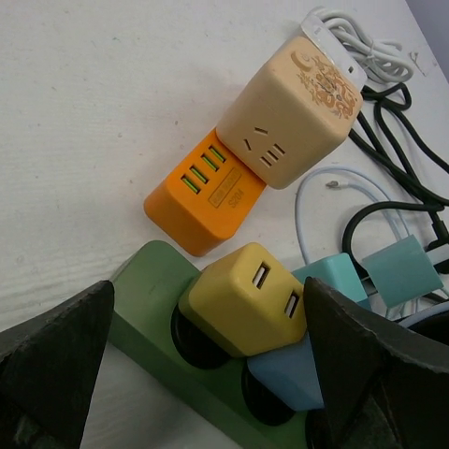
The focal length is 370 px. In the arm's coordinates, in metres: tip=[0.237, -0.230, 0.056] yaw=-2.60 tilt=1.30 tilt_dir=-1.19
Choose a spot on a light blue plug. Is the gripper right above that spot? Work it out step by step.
Light blue plug: pixel (285, 369)
Where the gripper would land: (208, 287)
Offset right in the image: about 0.038 m
Offset up in the image: about -0.031 m
Image right, in the arm's axes = (cos(yaw), sin(yaw)) = (cos(-2.60), sin(-2.60)) = (-0.857, -0.516)
Image up, in the arm's axes = (-sin(yaw), cos(yaw)) = (0.516, -0.857)
Move = offset right * image right + offset up * image up = 0.038 * (-0.857, -0.516) + (-0.031) * (0.516, -0.857) = (-0.049, 0.007) m
New position = tip + move = (0.237, -0.230) + (-0.049, 0.007) = (0.188, -0.223) m
Distance to move = sqrt((-0.049)^2 + 0.007^2) = 0.049 m
Lined up (within 0.02 m)? 0.049 >= 0.02, so no
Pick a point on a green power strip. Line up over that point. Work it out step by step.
Green power strip: pixel (151, 282)
Where the gripper would land: (208, 287)
Offset right in the image: about -0.014 m
Offset up in the image: about 0.007 m
Image right, in the arm's axes = (cos(yaw), sin(yaw)) = (cos(-2.60), sin(-2.60)) = (-0.857, -0.516)
Image up, in the arm's axes = (-sin(yaw), cos(yaw)) = (0.516, -0.857)
Move = offset right * image right + offset up * image up = -0.014 * (-0.857, -0.516) + 0.007 * (0.516, -0.857) = (0.016, 0.001) m
New position = tip + move = (0.237, -0.230) + (0.016, 0.001) = (0.253, -0.229) m
Distance to move = sqrt(0.016^2 + 0.001^2) = 0.016 m
Lined up to begin with (within 0.02 m)? 0.016 < 0.02, so yes
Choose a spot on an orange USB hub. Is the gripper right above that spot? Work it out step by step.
Orange USB hub: pixel (202, 201)
Where the gripper would land: (208, 287)
Offset right in the image: about 0.010 m
Offset up in the image: about 0.056 m
Image right, in the arm's axes = (cos(yaw), sin(yaw)) = (cos(-2.60), sin(-2.60)) = (-0.857, -0.516)
Image up, in the arm's axes = (-sin(yaw), cos(yaw)) = (0.516, -0.857)
Move = offset right * image right + offset up * image up = 0.010 * (-0.857, -0.516) + 0.056 * (0.516, -0.857) = (0.020, -0.053) m
New position = tip + move = (0.237, -0.230) + (0.020, -0.053) = (0.257, -0.283) m
Distance to move = sqrt(0.020^2 + (-0.053)^2) = 0.057 m
Lined up (within 0.02 m)? 0.057 >= 0.02, so no
